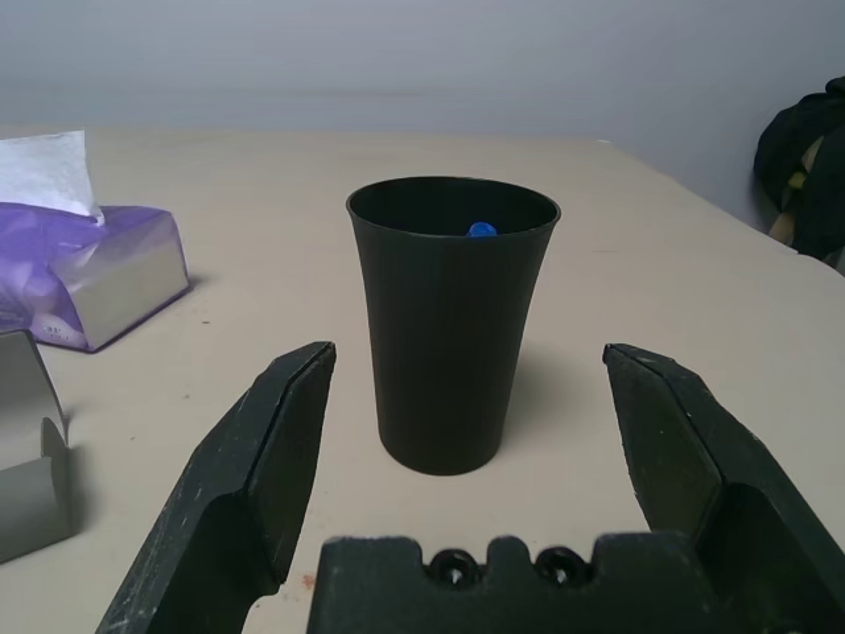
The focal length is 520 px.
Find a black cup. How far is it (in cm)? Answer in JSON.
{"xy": [449, 317], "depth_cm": 18.8}
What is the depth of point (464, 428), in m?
0.219
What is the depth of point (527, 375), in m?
0.303
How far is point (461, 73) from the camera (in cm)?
126.3
